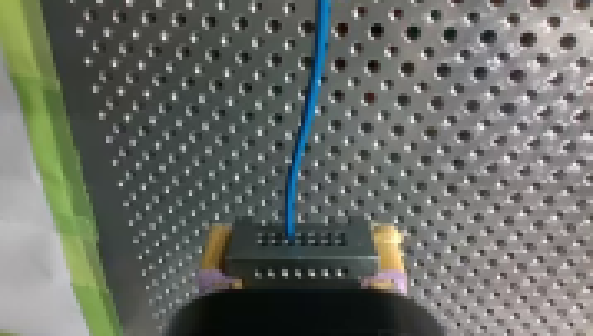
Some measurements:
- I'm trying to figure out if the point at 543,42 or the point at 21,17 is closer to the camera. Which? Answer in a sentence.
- Of the point at 543,42 and the point at 21,17, the lower depth value goes to the point at 543,42.
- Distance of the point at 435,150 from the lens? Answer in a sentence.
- The point at 435,150 is at a depth of 27.2 cm.
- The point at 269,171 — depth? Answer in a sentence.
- Relative to the camera, the point at 269,171 sits at a depth of 30.8 cm.
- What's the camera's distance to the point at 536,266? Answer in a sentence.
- The z-distance from the camera to the point at 536,266 is 30.6 cm.
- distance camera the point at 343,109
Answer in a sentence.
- The estimated depth of the point at 343,109 from the camera is 27.0 cm.
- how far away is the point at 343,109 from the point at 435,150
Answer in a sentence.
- The distance of the point at 435,150 from the point at 343,109 is about 6.5 cm.
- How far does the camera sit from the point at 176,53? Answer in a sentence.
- In camera coordinates, the point at 176,53 has a depth of 27.3 cm.
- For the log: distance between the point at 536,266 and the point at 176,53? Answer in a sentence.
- The direct distance between the point at 536,266 and the point at 176,53 works out to 29.1 cm.
